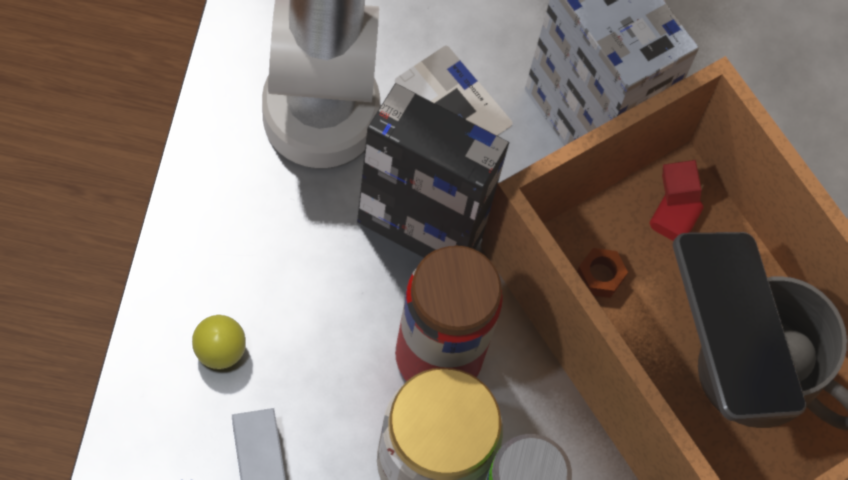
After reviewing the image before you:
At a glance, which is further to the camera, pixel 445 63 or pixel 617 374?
pixel 445 63

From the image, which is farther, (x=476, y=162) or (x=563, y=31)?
(x=563, y=31)

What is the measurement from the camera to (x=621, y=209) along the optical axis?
1.44 meters

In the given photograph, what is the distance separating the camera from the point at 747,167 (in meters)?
1.40

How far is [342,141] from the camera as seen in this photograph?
140.6cm

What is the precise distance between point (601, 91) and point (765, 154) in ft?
0.43

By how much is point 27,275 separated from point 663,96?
3.982 ft

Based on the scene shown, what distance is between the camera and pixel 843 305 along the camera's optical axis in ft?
4.49

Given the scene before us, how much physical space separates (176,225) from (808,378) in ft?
1.60

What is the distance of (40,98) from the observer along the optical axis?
95.90 inches

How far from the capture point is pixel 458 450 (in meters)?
1.25

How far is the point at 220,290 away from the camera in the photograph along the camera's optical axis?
139.2cm

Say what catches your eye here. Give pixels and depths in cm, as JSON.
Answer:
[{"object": "jar", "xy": [440, 428], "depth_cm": 125.3}]

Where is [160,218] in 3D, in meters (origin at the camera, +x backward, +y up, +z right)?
(-1.410, 0.016, -0.200)

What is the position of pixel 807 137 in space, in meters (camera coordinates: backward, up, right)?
(-1.476, 0.081, 0.304)

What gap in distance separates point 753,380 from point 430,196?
258 millimetres

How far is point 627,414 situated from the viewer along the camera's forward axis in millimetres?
1310

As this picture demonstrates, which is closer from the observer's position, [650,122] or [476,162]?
[476,162]
